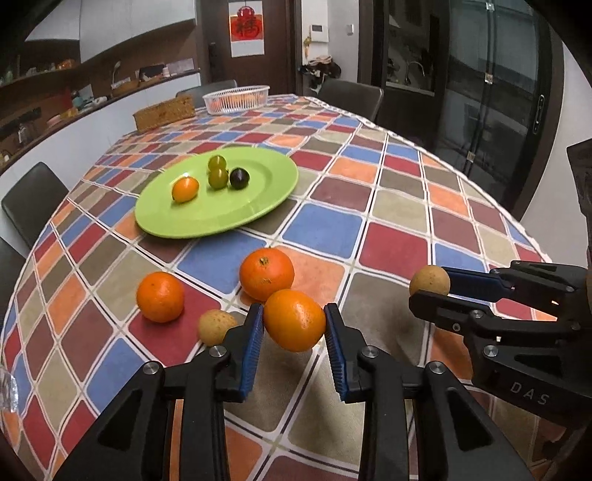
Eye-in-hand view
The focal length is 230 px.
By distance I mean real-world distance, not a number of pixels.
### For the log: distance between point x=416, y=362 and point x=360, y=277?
Approximately 8.3 centimeters

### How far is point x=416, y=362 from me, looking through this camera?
Approximately 12.9 centimeters

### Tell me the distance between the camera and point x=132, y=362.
Approximately 12.7 centimeters

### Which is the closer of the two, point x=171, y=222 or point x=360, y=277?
Point x=360, y=277

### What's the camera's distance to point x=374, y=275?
Approximately 18.3 centimeters

